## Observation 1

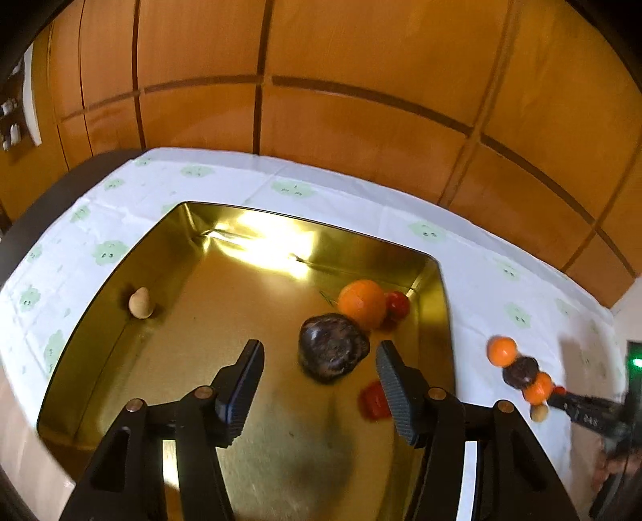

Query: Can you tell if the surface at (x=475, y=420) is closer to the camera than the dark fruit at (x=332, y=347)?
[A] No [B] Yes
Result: B
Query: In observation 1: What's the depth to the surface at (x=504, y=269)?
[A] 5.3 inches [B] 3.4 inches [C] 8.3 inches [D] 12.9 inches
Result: D
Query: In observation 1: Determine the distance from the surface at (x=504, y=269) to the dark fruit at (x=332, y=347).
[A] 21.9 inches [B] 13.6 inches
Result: B
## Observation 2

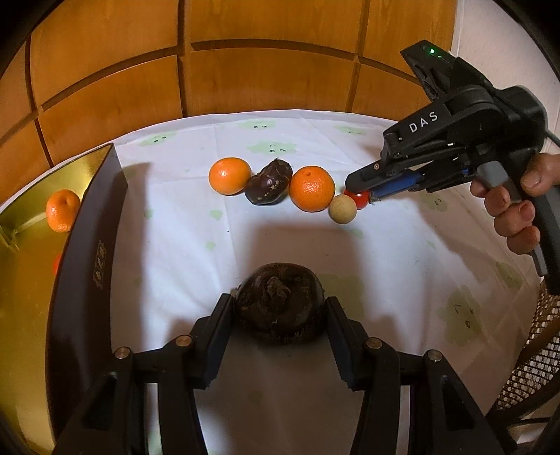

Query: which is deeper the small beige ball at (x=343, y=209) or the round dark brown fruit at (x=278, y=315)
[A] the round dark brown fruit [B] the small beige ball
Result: B
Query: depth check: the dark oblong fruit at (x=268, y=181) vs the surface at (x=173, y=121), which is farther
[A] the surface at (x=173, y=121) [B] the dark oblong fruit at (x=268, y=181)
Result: A
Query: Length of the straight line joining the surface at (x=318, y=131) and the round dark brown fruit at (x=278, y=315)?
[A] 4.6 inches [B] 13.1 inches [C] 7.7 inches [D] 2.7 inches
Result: B
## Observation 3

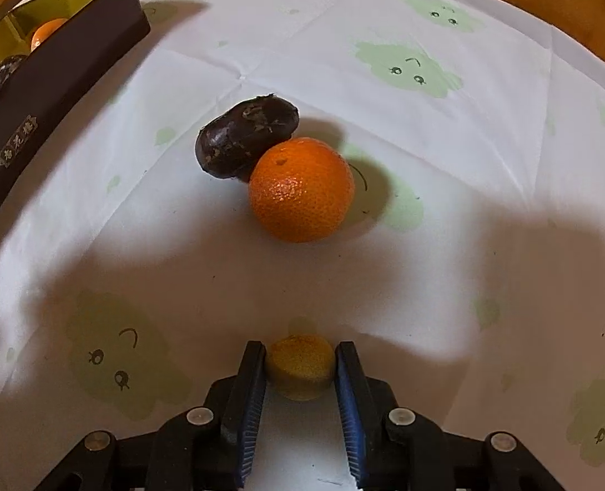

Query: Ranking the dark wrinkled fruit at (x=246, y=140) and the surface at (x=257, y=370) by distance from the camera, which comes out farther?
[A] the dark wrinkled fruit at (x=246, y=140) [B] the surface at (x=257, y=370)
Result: A
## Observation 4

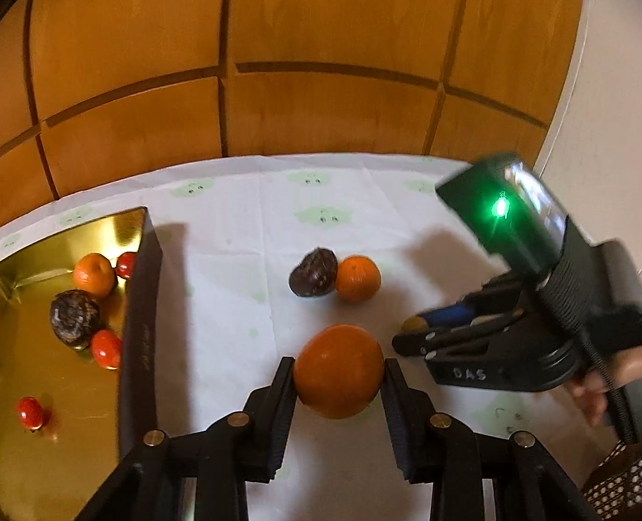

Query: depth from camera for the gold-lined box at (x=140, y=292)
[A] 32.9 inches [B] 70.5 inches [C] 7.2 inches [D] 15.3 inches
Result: C
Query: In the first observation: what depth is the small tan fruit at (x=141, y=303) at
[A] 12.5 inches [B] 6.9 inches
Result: B
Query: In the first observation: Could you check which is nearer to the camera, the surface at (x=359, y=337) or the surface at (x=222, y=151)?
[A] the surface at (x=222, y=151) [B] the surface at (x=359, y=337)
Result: B
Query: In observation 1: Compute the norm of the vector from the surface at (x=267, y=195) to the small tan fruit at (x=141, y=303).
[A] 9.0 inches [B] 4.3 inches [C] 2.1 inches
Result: A
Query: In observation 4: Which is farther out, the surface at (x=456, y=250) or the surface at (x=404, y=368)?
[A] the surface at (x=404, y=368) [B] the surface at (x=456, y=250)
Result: B
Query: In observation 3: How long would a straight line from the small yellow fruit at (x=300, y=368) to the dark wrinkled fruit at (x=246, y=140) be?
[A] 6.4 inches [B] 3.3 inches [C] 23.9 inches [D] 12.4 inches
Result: B
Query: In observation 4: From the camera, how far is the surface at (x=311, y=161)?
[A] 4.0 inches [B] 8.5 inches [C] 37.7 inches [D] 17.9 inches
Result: D
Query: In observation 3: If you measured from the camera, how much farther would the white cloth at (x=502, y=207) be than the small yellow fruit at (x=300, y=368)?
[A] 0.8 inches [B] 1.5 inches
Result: B
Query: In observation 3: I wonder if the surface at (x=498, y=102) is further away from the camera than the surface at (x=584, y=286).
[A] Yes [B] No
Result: A
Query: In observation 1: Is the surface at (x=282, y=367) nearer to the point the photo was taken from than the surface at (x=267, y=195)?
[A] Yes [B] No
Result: A
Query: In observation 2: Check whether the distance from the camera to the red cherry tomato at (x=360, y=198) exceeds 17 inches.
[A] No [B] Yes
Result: A
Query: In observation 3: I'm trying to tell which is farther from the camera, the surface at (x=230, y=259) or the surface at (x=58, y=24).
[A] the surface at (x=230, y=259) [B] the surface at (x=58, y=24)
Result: B
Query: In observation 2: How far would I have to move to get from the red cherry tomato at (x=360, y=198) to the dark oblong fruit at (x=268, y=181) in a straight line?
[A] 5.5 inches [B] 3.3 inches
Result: B
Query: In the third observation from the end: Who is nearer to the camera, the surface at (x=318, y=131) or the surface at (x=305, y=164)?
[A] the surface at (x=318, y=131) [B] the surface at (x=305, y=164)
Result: B
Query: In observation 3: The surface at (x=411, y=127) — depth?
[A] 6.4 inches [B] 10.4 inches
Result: A
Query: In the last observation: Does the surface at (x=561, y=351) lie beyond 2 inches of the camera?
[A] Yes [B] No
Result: A
